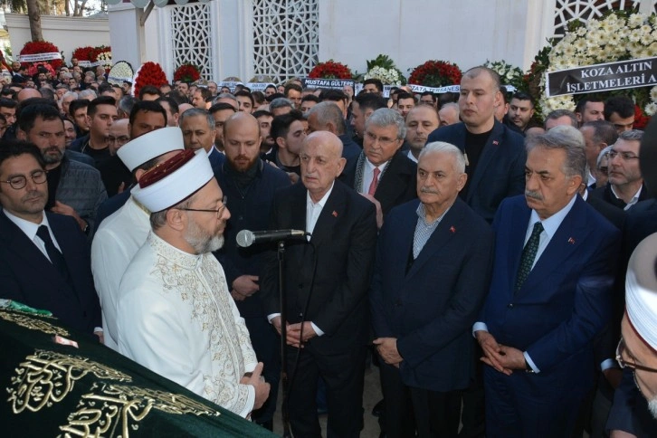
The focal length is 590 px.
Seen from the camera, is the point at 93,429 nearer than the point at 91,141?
Yes

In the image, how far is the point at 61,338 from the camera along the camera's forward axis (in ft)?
6.07

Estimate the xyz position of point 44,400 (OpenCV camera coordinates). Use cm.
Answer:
(-73, 46, 151)

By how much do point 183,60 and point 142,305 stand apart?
18.4 meters

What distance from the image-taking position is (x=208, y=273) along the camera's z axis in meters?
2.80

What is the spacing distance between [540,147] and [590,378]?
1412 mm

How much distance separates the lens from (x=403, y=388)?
3840mm

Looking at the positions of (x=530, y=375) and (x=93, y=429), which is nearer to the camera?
(x=93, y=429)

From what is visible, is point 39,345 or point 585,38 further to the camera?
point 585,38

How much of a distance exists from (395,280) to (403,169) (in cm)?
119

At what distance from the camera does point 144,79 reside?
12008 mm

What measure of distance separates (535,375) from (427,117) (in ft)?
10.3

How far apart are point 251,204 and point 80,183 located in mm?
1497

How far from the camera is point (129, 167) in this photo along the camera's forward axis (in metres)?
3.86

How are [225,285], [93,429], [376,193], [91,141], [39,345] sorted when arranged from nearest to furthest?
1. [93,429]
2. [39,345]
3. [225,285]
4. [376,193]
5. [91,141]

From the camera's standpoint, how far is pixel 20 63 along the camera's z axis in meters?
23.5

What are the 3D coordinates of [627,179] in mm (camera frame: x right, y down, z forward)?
(2174, -286, 4289)

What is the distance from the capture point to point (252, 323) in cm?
448

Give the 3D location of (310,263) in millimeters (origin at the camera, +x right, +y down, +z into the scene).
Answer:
(-113, 288, 3791)

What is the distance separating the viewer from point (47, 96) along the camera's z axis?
10828mm

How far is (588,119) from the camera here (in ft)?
21.0

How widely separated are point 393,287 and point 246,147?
164 cm

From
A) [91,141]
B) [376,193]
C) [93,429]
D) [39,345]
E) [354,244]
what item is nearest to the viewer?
[93,429]
